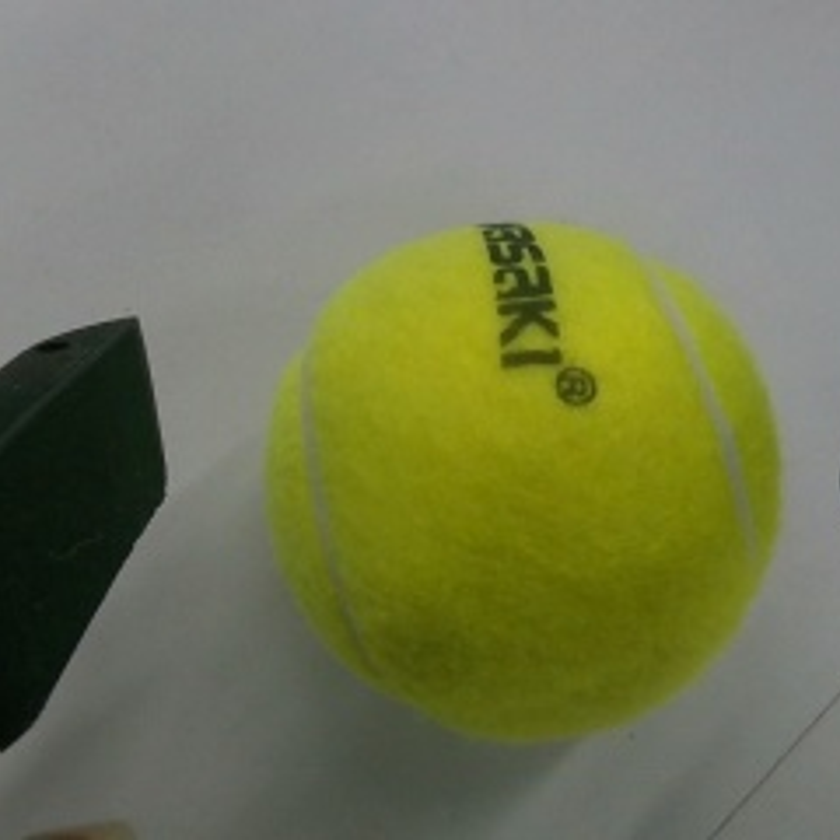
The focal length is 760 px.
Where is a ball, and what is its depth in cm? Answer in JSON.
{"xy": [519, 477], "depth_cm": 7.1}
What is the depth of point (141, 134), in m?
0.138
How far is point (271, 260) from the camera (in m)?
0.137
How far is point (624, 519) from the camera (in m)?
0.072
